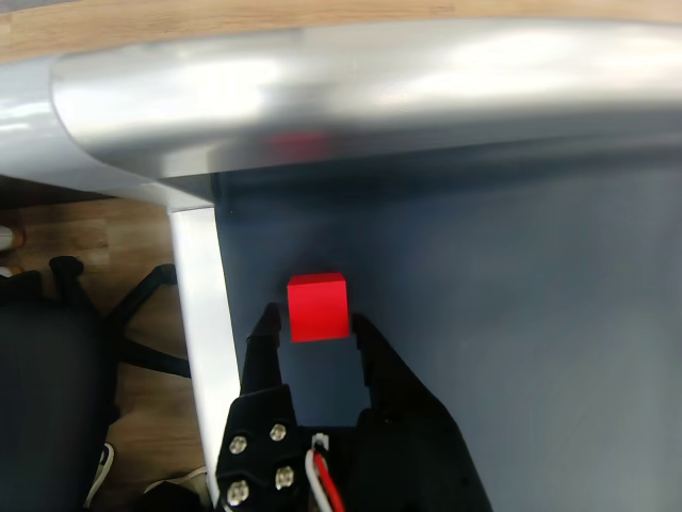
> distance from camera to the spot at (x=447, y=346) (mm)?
188 millimeters.
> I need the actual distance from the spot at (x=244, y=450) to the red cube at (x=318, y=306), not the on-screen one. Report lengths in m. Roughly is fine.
0.08 meters.
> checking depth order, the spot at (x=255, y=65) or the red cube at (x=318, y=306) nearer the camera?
The spot at (x=255, y=65).
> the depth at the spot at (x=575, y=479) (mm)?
185 millimeters.
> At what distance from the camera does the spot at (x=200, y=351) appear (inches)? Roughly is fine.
7 inches.
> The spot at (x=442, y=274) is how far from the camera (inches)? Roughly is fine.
8 inches.
